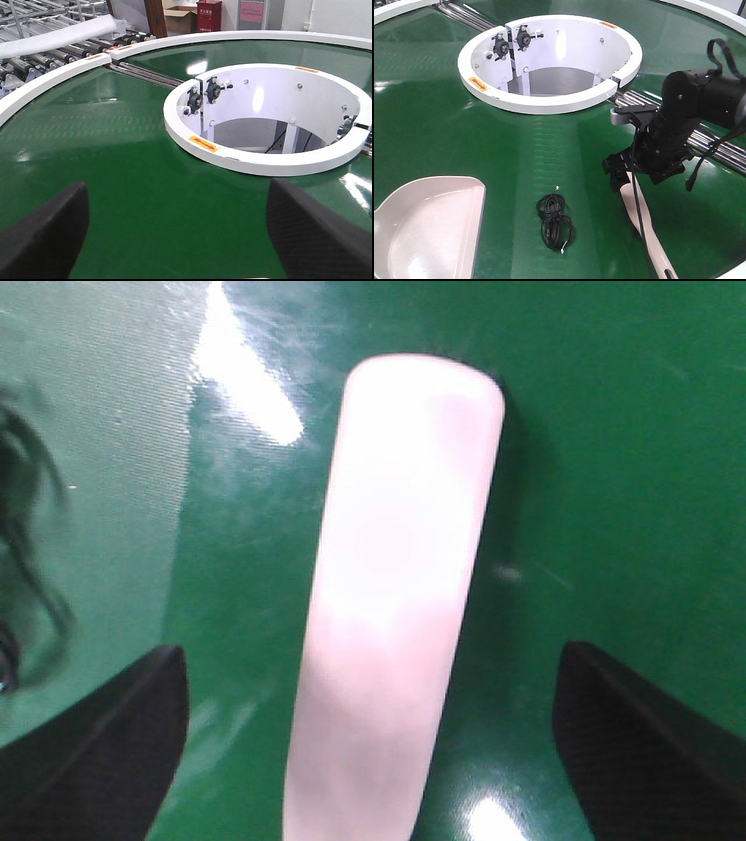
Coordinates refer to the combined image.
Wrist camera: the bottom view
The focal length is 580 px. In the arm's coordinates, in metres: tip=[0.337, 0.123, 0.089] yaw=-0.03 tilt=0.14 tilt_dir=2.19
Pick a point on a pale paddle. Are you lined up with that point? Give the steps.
Pale paddle: pixel (397, 574)
Spot straight below the gripper: (380, 638)
Offset right in the image: about 0.003 m
Offset up in the image: about 0.017 m
Image right, in the arm's axes = (cos(yaw), sin(yaw)) = (cos(-0.03), sin(-0.03)) = (1.000, -0.030)
Image up, in the arm's axes = (-sin(yaw), cos(yaw)) = (0.030, 1.000)
Move = offset right * image right + offset up * image up = 0.003 * (1.000, -0.030) + 0.017 * (0.030, 1.000) = (0.004, 0.017) m
New position = tip + move = (0.337, 0.123) + (0.004, 0.017) = (0.341, 0.140) m
Distance to move = sqrt(0.004^2 + 0.017^2) = 0.017 m
Lined up (within 0.02 m)? 0.017 < 0.02, so yes
